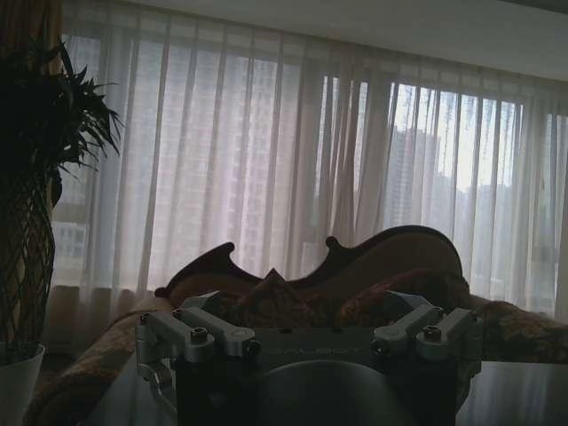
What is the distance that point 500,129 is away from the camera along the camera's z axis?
2700 millimetres

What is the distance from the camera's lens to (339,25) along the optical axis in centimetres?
210.7

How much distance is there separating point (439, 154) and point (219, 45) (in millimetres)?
1780

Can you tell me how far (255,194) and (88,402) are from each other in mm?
1696

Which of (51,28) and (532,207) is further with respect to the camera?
(532,207)

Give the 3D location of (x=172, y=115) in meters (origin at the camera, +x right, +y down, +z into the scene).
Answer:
(-0.742, -0.664, 2.293)

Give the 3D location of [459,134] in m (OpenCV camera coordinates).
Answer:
(1.338, -0.627, 2.651)

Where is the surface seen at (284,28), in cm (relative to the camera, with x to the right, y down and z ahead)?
(-0.3, -122.0, 225.3)

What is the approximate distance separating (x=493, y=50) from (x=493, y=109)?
2.073ft

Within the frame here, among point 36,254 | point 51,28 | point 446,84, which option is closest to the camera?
point 36,254

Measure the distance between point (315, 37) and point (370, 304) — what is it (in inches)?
72.89

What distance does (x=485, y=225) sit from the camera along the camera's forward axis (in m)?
2.67

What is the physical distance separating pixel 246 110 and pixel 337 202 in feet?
2.96

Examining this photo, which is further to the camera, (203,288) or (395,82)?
(395,82)

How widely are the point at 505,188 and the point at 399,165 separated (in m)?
0.90

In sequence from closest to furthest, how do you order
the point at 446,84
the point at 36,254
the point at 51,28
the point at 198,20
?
the point at 36,254 < the point at 51,28 < the point at 198,20 < the point at 446,84

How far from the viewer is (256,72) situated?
2.38 m

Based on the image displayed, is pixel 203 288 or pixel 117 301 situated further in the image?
pixel 117 301

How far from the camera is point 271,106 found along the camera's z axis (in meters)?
2.40

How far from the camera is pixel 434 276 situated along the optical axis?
5.526 feet

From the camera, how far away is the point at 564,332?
50.05 inches

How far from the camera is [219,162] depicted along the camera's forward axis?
234.6 cm

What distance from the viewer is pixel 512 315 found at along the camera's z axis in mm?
1514
